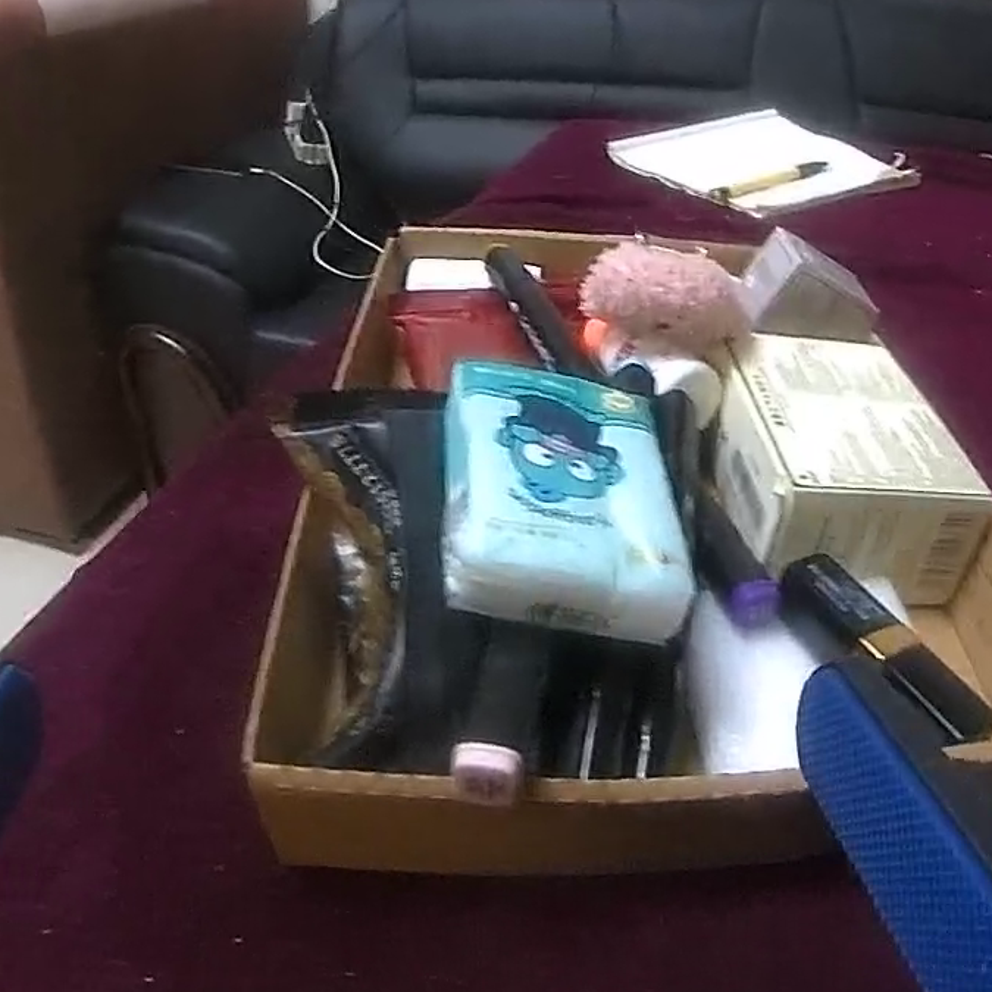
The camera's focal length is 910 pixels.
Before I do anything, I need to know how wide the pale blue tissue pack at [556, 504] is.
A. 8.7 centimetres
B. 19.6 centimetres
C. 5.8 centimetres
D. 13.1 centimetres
C.
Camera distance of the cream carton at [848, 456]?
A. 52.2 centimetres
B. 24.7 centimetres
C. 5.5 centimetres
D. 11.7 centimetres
B.
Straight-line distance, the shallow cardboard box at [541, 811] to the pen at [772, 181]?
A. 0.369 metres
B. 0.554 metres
B.
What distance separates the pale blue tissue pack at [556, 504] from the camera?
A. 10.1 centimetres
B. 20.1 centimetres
B.
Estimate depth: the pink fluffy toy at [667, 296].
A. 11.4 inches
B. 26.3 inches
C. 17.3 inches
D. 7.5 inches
A.
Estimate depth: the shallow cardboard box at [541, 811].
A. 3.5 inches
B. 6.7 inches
B.
